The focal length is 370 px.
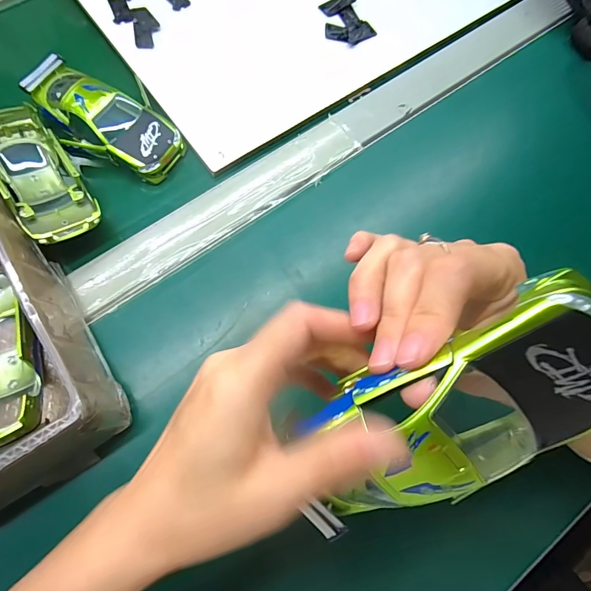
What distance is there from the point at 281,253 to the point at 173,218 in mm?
91

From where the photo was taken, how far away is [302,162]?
1.027ft

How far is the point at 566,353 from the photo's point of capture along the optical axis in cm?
11.5

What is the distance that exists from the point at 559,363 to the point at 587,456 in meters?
0.165

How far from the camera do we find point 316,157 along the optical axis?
31.6 cm

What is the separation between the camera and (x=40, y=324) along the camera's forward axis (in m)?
0.204

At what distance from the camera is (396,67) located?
35.9cm

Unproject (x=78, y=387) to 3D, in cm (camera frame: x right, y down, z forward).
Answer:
(-12.1, 5.2, 19.6)

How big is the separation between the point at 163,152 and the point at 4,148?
128mm

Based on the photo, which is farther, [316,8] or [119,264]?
[316,8]

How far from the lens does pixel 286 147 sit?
322 millimetres

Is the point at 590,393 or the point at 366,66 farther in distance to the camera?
the point at 366,66

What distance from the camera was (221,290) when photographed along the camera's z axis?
0.279 metres

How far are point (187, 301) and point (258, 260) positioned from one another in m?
0.063

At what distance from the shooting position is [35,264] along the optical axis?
0.242 metres

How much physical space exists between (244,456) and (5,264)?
19.7 centimetres

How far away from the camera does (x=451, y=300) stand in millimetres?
132

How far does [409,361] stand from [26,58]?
778mm

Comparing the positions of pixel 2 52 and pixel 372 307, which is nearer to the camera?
pixel 372 307

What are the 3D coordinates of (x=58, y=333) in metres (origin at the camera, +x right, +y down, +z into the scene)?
(-0.142, 0.023, 0.211)

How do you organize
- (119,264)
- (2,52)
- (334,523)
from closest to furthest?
(334,523) < (119,264) < (2,52)

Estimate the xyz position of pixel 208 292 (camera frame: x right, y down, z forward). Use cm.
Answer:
(-6.7, -0.1, 27.7)

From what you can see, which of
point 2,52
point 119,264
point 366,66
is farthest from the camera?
point 2,52
